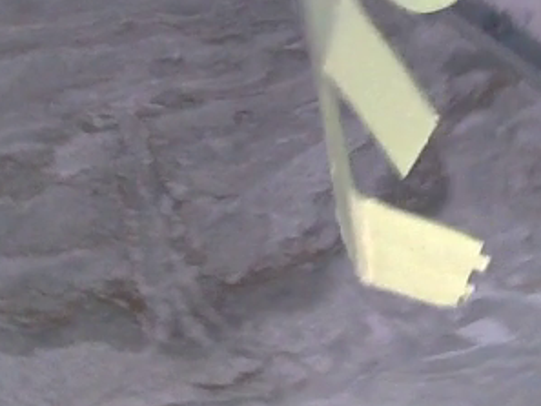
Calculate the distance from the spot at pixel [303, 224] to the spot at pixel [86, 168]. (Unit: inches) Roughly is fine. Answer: 6 inches
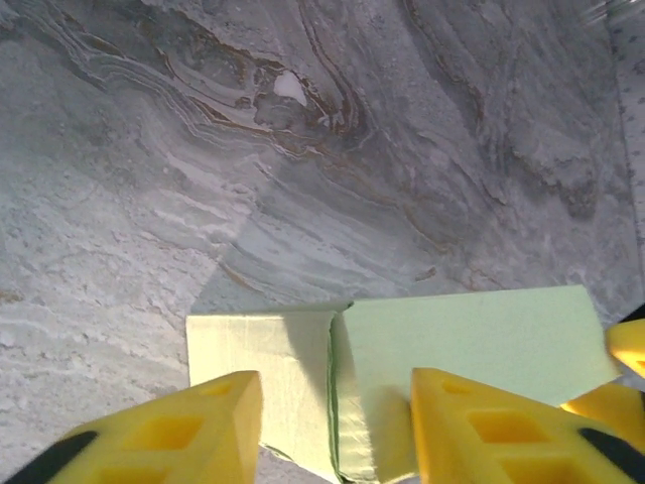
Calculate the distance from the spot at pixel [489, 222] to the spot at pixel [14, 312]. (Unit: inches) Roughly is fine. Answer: 12 inches
